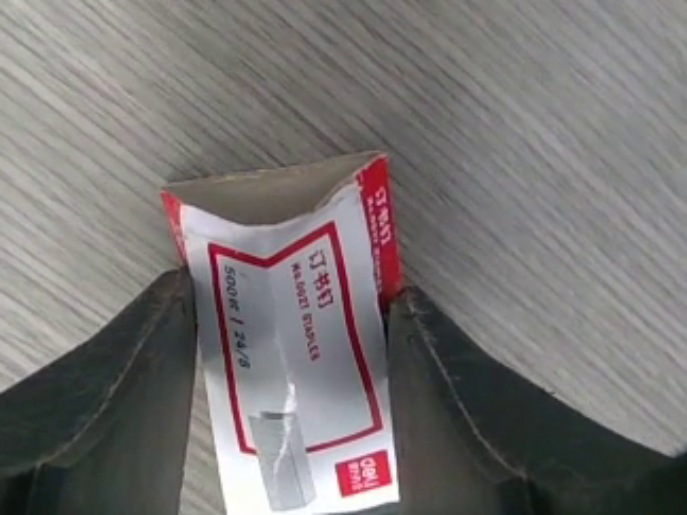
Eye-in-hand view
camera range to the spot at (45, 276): 15.1 centimeters
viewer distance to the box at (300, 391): 14.6 centimeters
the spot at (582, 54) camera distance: 13.5 centimeters
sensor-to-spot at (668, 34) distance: 13.4 centimeters
